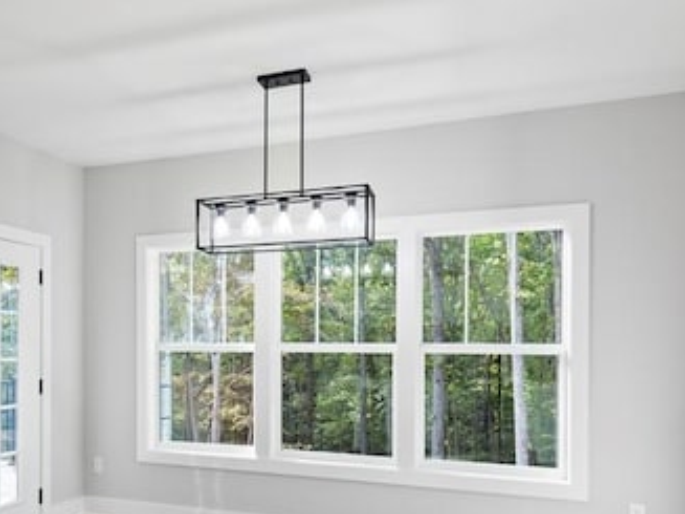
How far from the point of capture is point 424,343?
14.3ft

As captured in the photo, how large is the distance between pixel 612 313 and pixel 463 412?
40.4 inches

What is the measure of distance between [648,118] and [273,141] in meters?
2.22

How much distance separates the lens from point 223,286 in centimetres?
489

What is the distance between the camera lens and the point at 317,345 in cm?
457

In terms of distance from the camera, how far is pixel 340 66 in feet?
11.4

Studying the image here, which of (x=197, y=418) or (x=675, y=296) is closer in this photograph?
(x=675, y=296)

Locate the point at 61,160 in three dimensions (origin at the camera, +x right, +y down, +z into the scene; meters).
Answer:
(-2.10, -0.72, 4.88)

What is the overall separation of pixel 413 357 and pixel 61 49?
268cm

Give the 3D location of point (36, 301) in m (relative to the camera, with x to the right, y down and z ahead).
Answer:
(-2.16, 0.30, 4.49)

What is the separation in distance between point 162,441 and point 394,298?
2.06 metres

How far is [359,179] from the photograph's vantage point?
4534 millimetres

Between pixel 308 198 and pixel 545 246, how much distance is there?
1763mm

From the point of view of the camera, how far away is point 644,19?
10.5 feet

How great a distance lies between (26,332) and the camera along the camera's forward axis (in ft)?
14.4

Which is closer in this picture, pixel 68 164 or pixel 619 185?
pixel 619 185

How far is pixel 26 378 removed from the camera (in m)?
4.35

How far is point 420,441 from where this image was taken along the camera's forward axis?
14.0 ft

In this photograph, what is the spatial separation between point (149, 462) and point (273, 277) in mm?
1660

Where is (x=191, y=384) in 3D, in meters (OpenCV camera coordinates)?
(-1.13, 0.96, 4.87)

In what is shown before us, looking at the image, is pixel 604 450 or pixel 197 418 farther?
pixel 197 418
